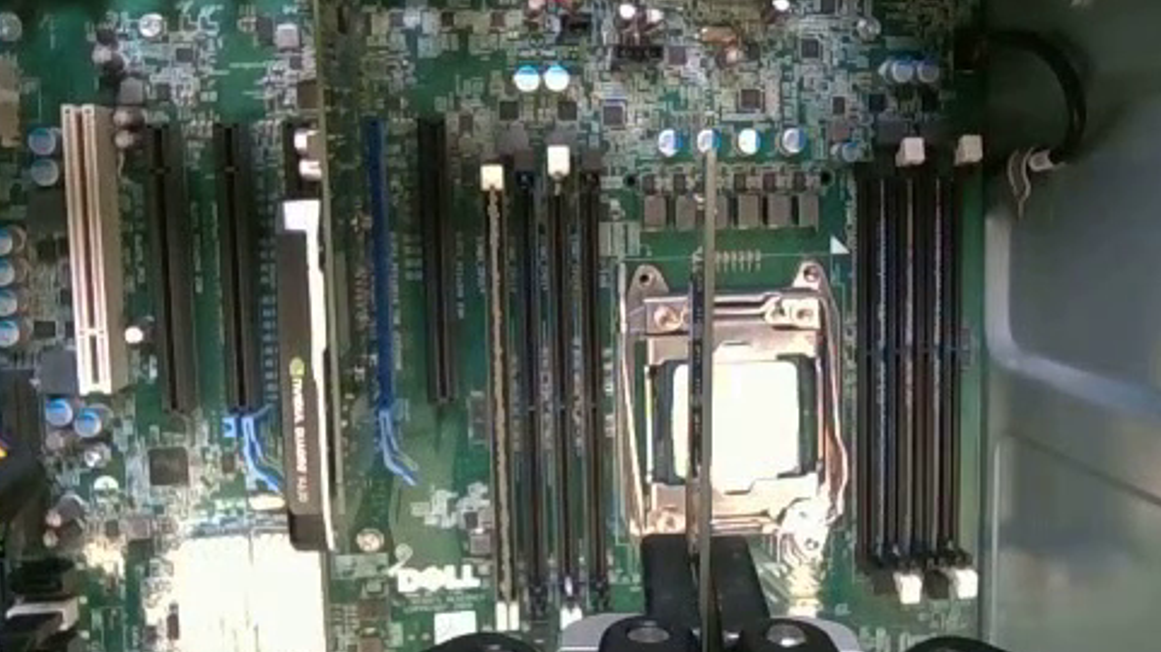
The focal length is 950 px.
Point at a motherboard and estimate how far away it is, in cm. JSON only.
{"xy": [348, 264], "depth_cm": 25.3}
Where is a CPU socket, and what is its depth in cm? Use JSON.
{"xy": [778, 450], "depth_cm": 32.0}
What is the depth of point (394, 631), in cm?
31.3
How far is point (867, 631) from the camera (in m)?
0.33
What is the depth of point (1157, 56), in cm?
24.0
